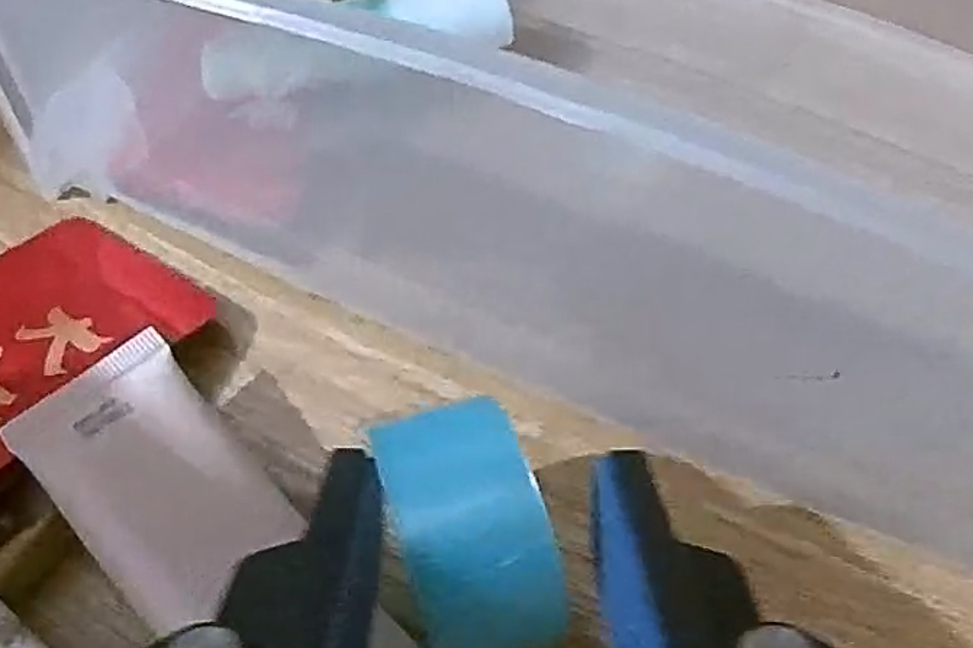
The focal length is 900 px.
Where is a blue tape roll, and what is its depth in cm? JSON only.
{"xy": [458, 484], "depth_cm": 10.9}
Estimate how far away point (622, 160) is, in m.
0.101
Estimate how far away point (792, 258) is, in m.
0.099
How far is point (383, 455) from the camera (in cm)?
11.5
